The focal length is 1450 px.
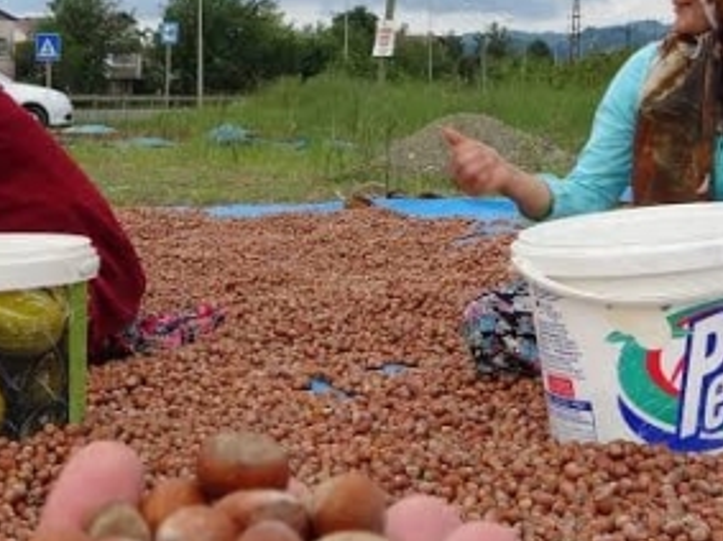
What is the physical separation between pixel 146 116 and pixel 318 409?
20171mm

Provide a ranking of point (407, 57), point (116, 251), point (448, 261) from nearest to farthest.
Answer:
1. point (116, 251)
2. point (448, 261)
3. point (407, 57)

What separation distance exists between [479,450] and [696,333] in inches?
21.5

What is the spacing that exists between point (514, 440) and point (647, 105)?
0.90 meters

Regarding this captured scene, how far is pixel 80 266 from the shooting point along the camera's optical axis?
2.95m

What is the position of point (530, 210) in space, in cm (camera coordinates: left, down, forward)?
(-41, -14, 356)

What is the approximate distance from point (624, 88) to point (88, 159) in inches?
404

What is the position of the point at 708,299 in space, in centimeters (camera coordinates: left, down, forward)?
(-66, 6, 280)

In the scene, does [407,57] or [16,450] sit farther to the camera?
[407,57]

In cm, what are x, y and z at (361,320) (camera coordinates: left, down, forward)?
(0, 16, 457)

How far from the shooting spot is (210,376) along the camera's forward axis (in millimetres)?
3749

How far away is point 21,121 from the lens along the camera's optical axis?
11.6 ft

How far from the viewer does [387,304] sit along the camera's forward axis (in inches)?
188

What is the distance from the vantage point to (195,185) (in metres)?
10.4

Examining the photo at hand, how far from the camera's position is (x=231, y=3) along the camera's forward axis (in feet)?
184

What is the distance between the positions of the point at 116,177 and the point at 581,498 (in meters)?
8.88

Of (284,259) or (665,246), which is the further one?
(284,259)

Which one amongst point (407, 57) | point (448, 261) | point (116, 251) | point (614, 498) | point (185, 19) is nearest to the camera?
point (614, 498)

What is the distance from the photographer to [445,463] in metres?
3.00

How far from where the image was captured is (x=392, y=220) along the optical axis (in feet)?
24.6

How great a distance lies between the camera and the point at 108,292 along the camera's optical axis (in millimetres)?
3783

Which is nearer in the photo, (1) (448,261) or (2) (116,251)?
(2) (116,251)

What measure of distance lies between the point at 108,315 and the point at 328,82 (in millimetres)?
15670
